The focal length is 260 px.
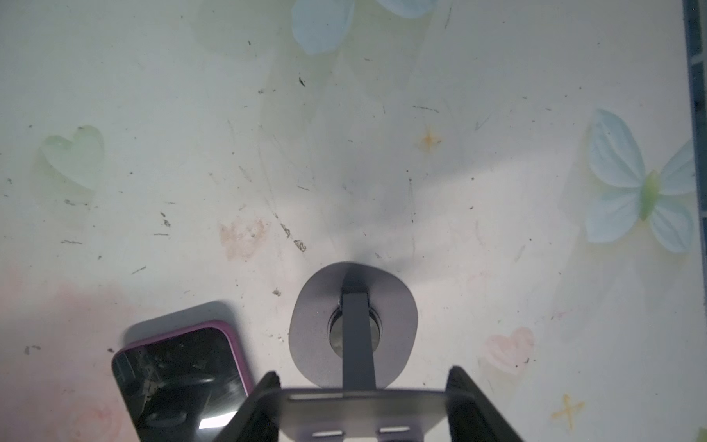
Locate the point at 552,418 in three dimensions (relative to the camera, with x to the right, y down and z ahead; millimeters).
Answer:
(148, 137, 186)

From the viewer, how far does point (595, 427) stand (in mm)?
189

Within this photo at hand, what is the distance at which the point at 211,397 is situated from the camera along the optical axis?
161 mm

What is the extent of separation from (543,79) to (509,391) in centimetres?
20.0

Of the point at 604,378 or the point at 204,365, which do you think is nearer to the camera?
the point at 204,365

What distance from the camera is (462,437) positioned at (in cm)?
6.5

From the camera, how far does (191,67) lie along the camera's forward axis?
0.519 ft

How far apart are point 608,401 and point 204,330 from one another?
0.952ft

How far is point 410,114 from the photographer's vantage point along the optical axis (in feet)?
0.55

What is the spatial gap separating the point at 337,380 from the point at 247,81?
0.598 feet

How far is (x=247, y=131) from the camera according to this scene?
0.532 ft

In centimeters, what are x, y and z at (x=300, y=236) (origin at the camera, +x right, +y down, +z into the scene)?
(-3.3, 1.0, 16.8)

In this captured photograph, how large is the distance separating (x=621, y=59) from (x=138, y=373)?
355mm

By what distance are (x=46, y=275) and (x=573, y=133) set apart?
1.113ft

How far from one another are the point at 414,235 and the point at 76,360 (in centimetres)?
22.5

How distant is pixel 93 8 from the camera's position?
15.4 cm

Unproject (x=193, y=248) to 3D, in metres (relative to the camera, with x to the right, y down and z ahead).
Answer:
(-0.098, 0.016, 0.165)

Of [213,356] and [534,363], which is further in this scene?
[534,363]

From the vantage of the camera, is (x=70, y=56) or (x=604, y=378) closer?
(x=70, y=56)

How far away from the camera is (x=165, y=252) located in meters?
0.16

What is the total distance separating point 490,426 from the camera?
0.06 metres
